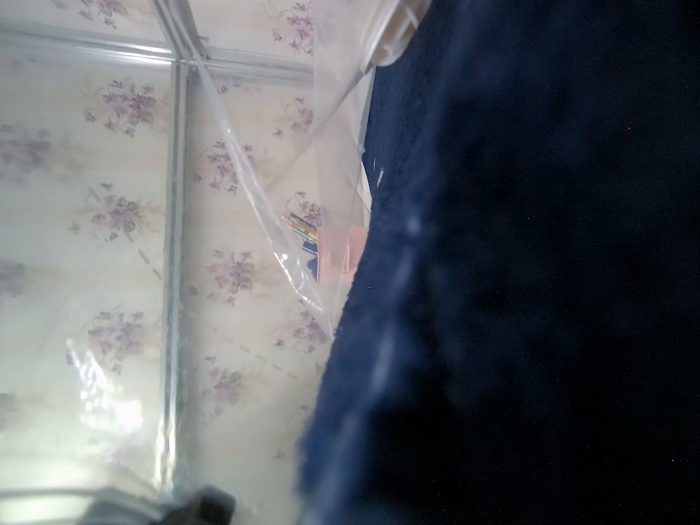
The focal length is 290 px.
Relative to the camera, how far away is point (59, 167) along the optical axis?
593 millimetres

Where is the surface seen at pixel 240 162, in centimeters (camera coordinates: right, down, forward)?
(-24.1, -20.6, 65.6)

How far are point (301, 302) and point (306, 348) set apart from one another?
0.094 meters

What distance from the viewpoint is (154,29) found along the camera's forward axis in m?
0.596

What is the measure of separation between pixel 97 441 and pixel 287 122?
2.337 feet

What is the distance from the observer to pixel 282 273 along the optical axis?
2.154ft

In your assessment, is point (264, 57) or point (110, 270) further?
point (264, 57)

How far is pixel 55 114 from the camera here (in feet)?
1.973

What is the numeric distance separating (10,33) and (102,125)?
8.14 inches

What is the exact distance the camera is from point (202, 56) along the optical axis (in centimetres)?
64.1

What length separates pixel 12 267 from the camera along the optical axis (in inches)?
22.02

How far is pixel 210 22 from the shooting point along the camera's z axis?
23.24 inches

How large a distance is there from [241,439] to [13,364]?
426 mm

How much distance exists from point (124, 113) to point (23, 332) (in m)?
0.440

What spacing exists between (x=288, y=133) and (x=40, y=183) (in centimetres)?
49.6

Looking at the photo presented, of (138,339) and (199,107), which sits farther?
(199,107)

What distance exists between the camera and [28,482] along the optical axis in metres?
0.526

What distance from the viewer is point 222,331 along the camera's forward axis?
61.6cm

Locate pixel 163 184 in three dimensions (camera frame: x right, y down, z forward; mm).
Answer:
(-395, -155, 630)

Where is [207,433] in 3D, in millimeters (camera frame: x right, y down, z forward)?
(-281, 315, 587)
